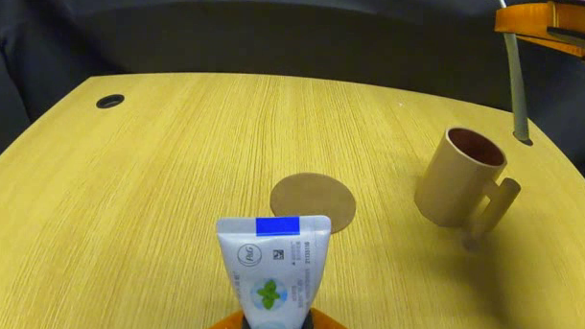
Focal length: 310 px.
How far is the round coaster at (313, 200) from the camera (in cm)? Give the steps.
Real size ≈ 10.0 cm
Opposite edges: (273, 186), (354, 211)
Size in the image = sqrt((354 - 273)^2 + (211 - 186)^2) = 85 px
Depth = focal length * real size / size in the image = 310 * 10.0 / 85 = 36.5 cm
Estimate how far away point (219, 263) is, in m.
0.285
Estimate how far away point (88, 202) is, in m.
0.322
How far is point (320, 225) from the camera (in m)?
0.115
